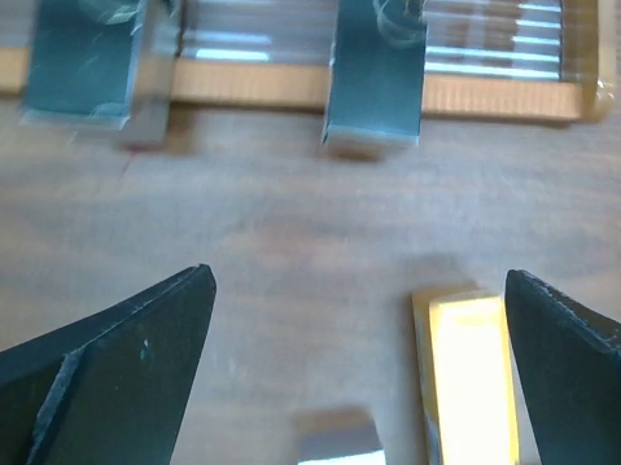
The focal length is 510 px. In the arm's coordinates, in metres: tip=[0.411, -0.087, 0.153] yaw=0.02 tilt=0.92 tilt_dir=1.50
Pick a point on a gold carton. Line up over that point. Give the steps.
Gold carton: pixel (464, 355)
Where the gripper would land: (335, 259)
Gap right in the image ≈ 0.061 m
Gap up in the image ≈ -0.044 m
Image right, in the arm's axes = (cos(yaw), sin(yaw)) = (cos(0.02), sin(0.02)) = (1.000, 0.020)
Image up, in the arm's axes = (-sin(yaw), cos(yaw)) = (-0.020, 1.000)
Move = gap right × image right + gap up × image up = 0.061 × (1.000, 0.020) + (-0.044) × (-0.020, 1.000) = (0.062, -0.043) m
Goal = tip + move = (0.411, -0.087) + (0.062, -0.043) = (0.473, -0.130) m
Distance to move = √(0.062² + (-0.043)²) = 0.075 m
Already lined up (within 0.02 m)? 0.075 ≥ 0.02, so no
